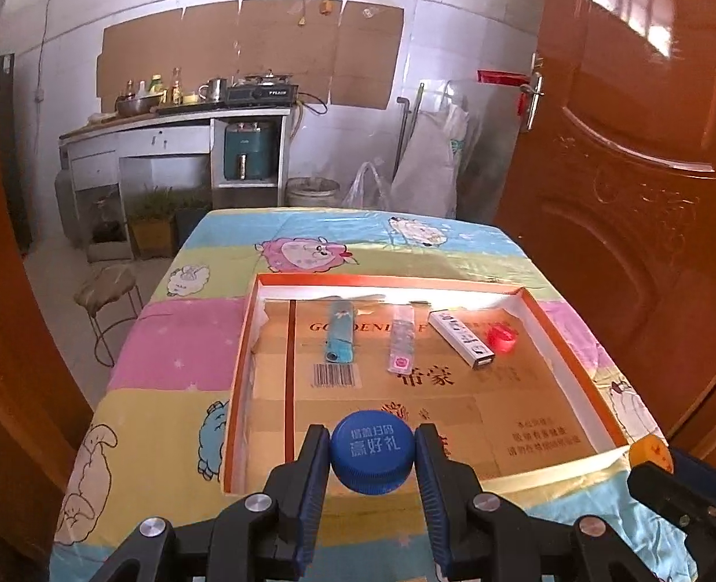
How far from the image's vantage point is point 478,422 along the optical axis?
253 mm

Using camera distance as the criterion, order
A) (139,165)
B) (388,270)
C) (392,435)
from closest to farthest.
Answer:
(392,435)
(388,270)
(139,165)

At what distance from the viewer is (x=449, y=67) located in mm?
1754

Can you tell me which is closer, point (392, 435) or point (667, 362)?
point (392, 435)

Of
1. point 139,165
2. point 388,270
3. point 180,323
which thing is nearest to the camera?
point 180,323

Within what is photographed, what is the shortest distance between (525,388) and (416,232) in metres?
0.333

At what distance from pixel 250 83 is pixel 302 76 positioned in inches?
18.49

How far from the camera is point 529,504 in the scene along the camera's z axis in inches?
7.67

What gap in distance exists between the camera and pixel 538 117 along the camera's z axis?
0.831m

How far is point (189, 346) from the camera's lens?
293 mm

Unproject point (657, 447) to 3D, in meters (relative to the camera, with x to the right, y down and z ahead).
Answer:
(0.146, 0.070, 0.114)

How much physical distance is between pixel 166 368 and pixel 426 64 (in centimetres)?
209.9

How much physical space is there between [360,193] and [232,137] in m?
0.741

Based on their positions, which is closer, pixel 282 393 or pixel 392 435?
pixel 392 435

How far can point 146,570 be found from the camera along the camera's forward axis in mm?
42

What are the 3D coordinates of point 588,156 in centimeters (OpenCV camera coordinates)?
(52.2, -33.6, 66.0)

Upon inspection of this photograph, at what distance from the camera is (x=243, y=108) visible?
1.336 m

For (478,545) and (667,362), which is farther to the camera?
(667,362)

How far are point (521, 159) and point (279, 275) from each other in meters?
0.894

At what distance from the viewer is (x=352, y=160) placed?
6.490 ft

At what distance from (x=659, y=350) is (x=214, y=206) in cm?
178.9

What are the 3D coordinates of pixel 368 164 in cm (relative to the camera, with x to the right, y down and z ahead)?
(3.4, -47.4, 127.1)

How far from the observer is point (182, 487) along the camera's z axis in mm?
183
